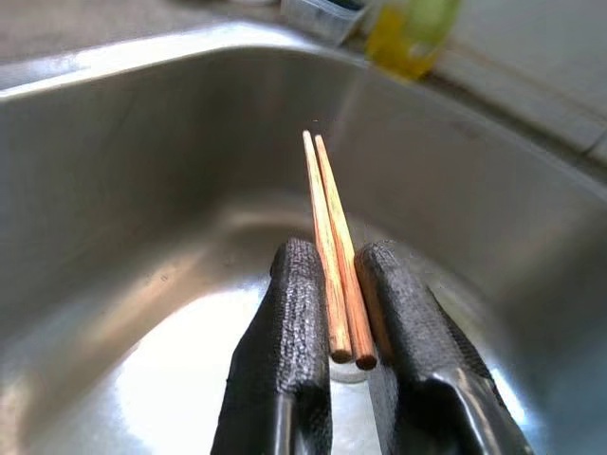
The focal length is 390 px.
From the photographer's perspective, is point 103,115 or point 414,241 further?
point 414,241

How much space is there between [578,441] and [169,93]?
414 mm

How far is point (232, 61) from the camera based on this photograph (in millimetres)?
318

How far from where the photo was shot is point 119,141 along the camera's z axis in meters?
0.26

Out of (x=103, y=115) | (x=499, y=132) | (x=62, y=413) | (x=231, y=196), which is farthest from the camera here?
(x=231, y=196)

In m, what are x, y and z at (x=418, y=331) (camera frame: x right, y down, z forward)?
(0.019, 0.018, 0.064)

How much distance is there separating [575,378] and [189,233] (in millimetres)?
373

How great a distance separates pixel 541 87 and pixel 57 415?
50.5cm

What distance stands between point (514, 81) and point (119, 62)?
0.36m

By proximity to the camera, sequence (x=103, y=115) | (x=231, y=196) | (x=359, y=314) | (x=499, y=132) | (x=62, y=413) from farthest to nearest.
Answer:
(x=231, y=196) > (x=499, y=132) > (x=62, y=413) > (x=103, y=115) > (x=359, y=314)

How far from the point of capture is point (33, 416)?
271mm

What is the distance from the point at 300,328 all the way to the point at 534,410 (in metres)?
0.38

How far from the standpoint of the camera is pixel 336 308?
8.4 cm

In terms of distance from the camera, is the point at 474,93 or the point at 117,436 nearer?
the point at 117,436

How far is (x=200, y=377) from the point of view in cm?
32.5

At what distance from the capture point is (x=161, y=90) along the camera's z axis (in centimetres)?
27.2

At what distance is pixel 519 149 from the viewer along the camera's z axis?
35.9cm

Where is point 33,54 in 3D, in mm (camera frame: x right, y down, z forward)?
(-152, -95, 216)

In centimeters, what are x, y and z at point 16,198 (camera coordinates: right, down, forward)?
(-15.8, -1.4, 21.0)

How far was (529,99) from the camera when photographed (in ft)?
1.28

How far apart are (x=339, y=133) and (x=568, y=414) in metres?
0.33

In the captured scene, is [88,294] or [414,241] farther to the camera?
[414,241]

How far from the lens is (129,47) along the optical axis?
25.4cm
